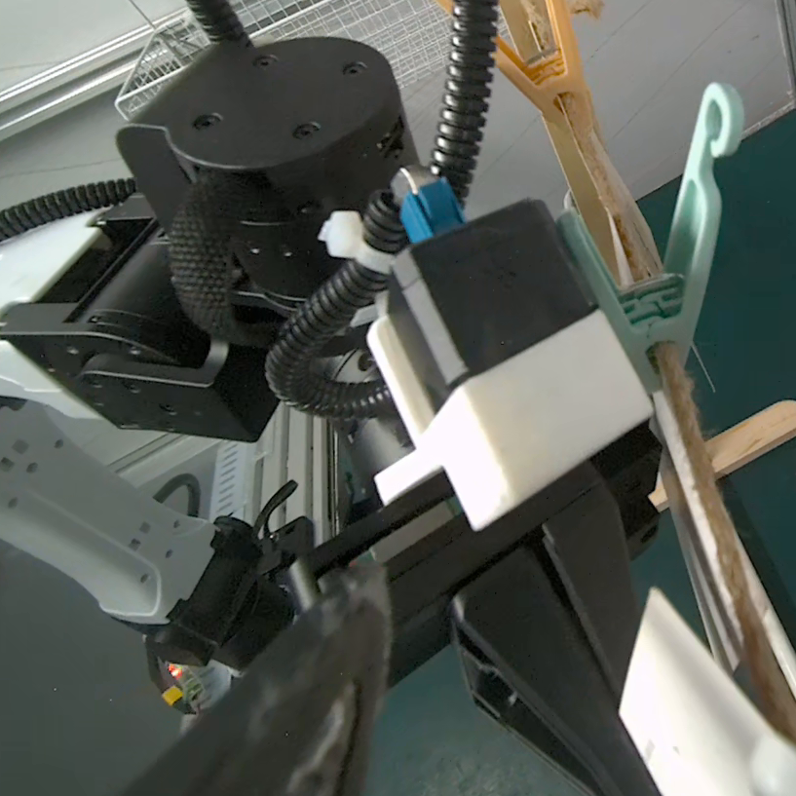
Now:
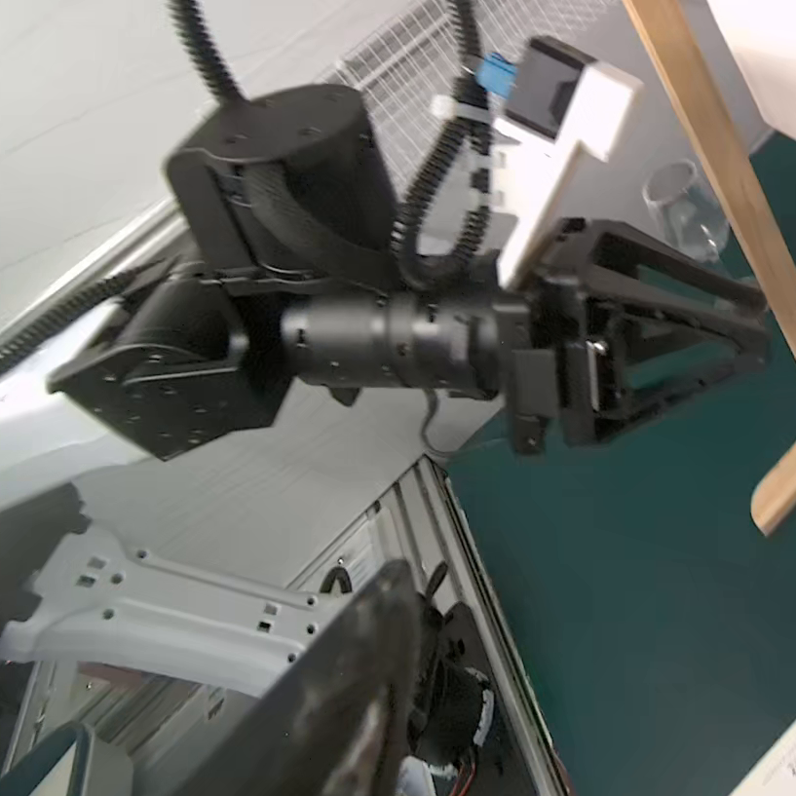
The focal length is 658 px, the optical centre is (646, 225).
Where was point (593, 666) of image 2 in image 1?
hidden
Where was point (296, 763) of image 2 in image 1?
on the gripper
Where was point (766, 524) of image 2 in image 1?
hidden
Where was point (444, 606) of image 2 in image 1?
[296, 507]
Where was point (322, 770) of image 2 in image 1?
on the gripper
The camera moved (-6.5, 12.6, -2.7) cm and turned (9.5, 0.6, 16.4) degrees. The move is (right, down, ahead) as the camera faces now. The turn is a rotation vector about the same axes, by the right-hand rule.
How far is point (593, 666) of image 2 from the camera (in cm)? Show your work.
Same point in image 1: hidden, so can't triangulate
Depth: about 53.9 cm
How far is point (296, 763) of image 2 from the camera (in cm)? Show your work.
Same point in image 1: it moves with the camera, so can't triangulate
Depth: about 6.4 cm
